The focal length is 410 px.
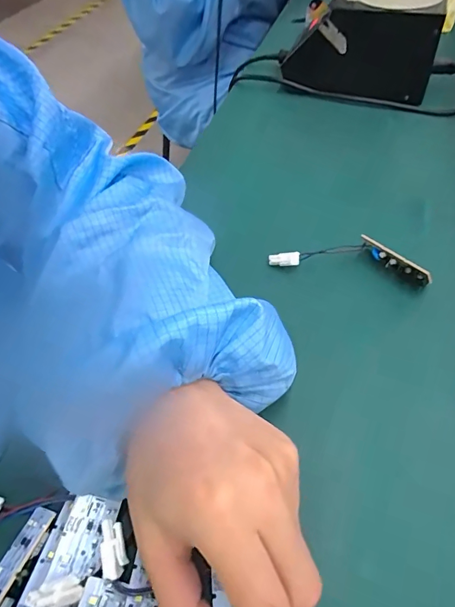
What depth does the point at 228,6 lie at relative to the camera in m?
0.83

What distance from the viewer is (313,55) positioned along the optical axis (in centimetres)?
51.6

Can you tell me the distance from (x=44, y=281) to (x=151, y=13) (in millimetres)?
804

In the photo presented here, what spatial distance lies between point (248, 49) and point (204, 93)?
157 millimetres

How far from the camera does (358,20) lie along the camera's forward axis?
468 millimetres

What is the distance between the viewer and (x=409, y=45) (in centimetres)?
46.2

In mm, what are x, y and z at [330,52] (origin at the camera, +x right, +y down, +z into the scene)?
(132, -317, 502)

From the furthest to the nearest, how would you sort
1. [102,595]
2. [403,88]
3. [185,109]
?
[185,109]
[403,88]
[102,595]

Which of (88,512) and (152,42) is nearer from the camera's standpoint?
(88,512)

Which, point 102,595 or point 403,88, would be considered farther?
point 403,88

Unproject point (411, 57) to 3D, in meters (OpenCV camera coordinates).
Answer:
(0.221, -0.294, 0.468)

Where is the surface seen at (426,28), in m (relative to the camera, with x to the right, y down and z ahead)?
(0.229, -0.315, 0.446)

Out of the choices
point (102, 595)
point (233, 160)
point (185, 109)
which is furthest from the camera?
point (185, 109)

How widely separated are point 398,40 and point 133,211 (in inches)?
15.97

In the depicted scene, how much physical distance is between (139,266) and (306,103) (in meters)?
0.41

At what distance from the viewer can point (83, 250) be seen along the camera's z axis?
0.914 feet

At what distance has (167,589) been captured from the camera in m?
0.18

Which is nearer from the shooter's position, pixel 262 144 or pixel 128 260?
pixel 128 260

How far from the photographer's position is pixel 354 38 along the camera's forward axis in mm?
481

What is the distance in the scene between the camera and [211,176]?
75.2 centimetres

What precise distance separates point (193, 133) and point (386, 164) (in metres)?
0.66

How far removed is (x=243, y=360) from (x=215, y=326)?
0.03 meters

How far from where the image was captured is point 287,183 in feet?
2.17
